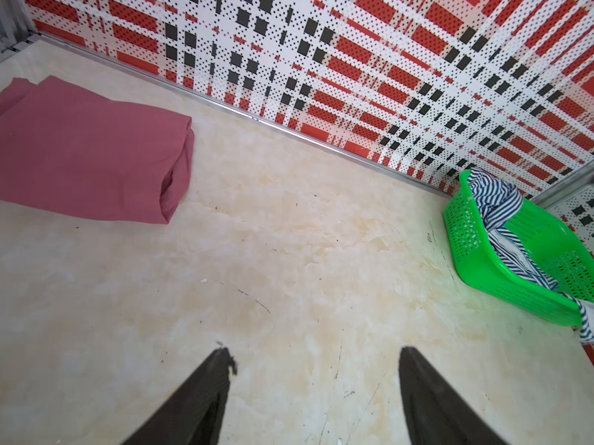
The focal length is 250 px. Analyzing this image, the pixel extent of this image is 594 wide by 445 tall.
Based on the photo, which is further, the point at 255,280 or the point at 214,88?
the point at 214,88

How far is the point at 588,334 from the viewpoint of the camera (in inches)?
15.49

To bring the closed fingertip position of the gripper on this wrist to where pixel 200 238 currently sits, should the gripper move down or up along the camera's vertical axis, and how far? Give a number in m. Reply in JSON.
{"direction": "up", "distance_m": 0.031}

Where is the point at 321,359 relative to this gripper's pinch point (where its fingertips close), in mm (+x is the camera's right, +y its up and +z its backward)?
(25, -105, -208)

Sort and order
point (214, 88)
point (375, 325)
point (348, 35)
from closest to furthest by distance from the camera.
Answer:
1. point (375, 325)
2. point (348, 35)
3. point (214, 88)

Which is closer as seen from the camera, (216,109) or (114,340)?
(114,340)

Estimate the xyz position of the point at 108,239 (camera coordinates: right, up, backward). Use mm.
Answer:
(-209, -17, -294)

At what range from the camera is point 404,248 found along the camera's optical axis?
1.527 ft

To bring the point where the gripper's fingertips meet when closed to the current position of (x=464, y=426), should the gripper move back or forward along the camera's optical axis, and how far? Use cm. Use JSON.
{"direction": "back", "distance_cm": 3.7}

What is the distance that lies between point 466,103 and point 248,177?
486 millimetres

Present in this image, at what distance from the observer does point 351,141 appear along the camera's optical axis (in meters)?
0.609

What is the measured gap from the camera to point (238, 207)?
37.9 centimetres

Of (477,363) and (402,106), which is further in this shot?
(402,106)

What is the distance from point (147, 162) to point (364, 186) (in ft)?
1.265

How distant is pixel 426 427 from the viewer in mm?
72

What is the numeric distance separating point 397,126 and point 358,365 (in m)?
0.484

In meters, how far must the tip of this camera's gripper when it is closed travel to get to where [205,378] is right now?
0.037

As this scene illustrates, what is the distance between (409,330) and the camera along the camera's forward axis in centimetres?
36.9

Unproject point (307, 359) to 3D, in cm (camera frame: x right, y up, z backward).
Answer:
(1.4, -15.1, -29.7)

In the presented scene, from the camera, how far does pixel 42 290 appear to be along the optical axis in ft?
0.819

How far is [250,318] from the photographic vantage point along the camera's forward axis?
0.300 meters

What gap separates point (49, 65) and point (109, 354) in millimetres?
415

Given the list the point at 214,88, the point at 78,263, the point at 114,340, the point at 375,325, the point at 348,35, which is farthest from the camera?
the point at 214,88

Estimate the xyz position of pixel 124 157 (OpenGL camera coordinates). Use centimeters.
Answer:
(-21.0, 7.4, -32.1)

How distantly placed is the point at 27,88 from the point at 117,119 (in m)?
0.101

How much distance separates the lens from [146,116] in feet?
1.187

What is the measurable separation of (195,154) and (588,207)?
92.3 cm
